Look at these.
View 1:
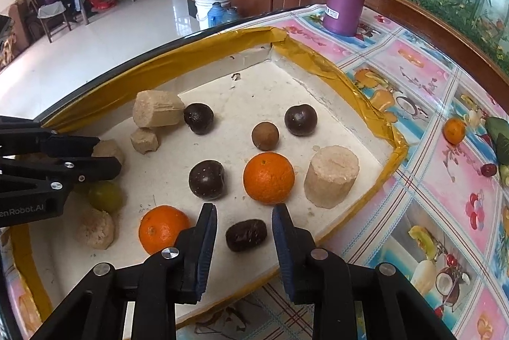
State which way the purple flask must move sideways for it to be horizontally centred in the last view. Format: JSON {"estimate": "left"}
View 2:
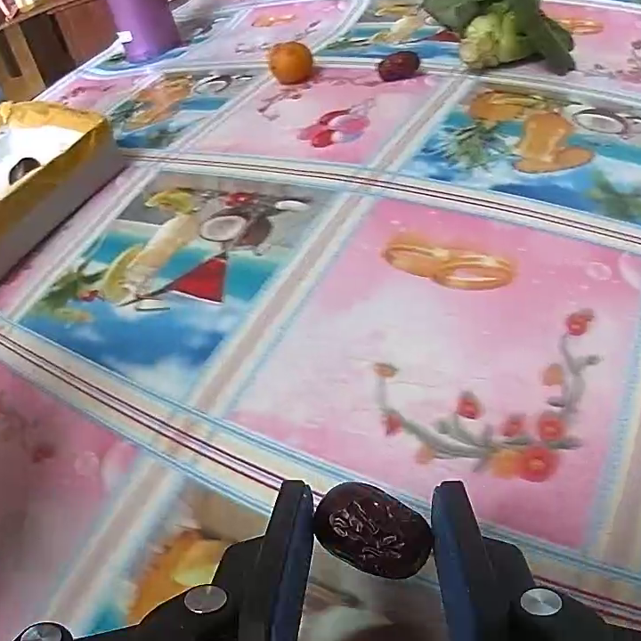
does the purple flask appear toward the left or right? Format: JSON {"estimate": "left"}
